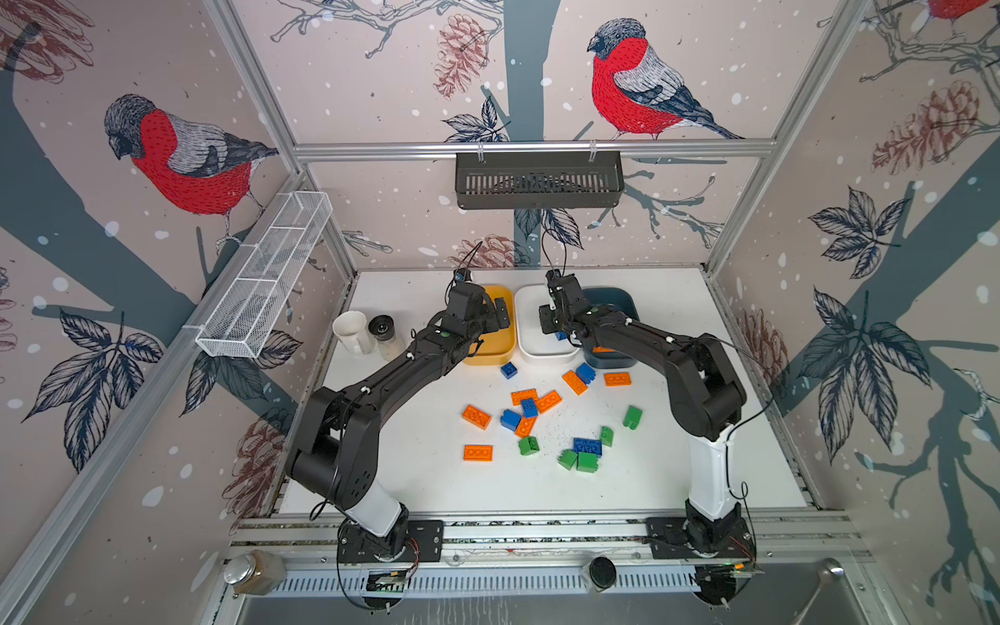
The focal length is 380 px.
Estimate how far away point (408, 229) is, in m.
1.16
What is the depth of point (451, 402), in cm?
93.7
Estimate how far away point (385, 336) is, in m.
0.93
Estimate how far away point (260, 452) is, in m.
0.84
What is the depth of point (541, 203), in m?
0.92
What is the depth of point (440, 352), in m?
0.61
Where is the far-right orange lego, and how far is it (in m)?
(610, 379), 0.972 m
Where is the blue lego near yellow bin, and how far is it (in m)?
(509, 369), 0.979 m
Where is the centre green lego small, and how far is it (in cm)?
(607, 434), 86.0 cm
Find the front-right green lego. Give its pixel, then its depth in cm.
(588, 461), 83.6 cm
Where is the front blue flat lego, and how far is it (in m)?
(580, 445), 0.854 m
